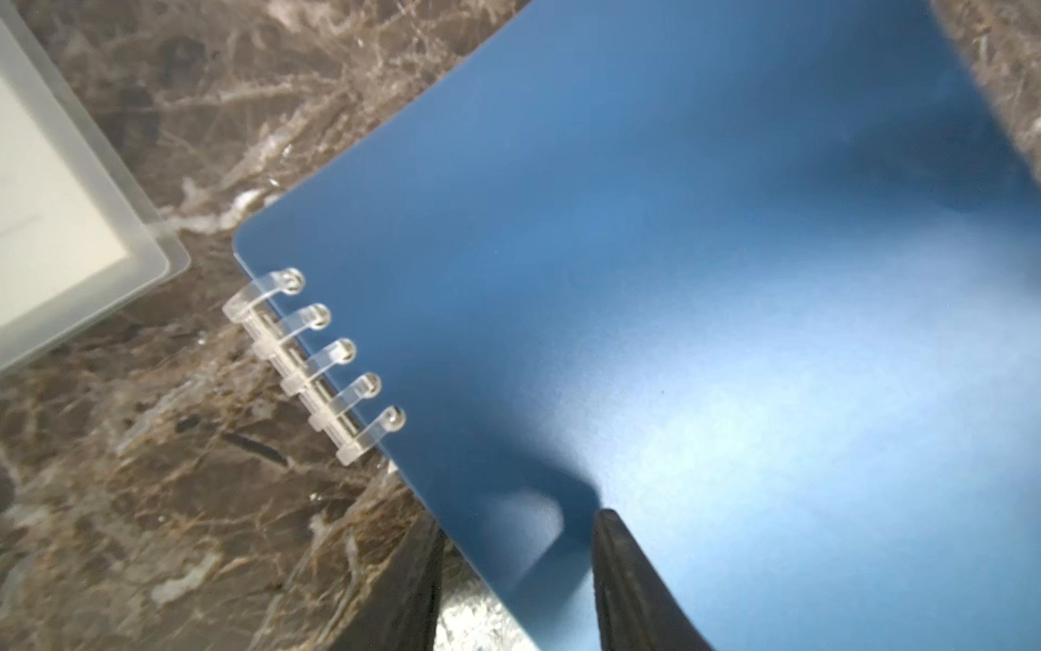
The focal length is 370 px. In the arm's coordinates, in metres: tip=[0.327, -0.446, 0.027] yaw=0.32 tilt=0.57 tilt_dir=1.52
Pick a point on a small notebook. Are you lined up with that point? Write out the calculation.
Small notebook: at (659, 283)
Going straight down, the gripper lands at: (515, 528)
Offset right in the picture ≈ 0.037 m
Offset up in the picture ≈ 0.060 m
Picture right, in the arm's axes = (cos(yaw), sin(yaw)) = (cos(0.32), sin(0.32)) = (0.949, 0.315)
Picture up, in the arm's axes = (-sin(yaw), cos(yaw)) = (-0.315, 0.949)
Move = offset right × picture right + offset up × picture up = 0.037 × (0.949, 0.315) + 0.060 × (-0.315, 0.949) = (0.016, 0.069) m
Goal = tip + move = (0.327, -0.446) + (0.016, 0.069) = (0.343, -0.377) m
Length of the move = √(0.016² + 0.069²) = 0.071 m
Lined up (within 0.02 m)? 0.071 ≥ 0.02, so no
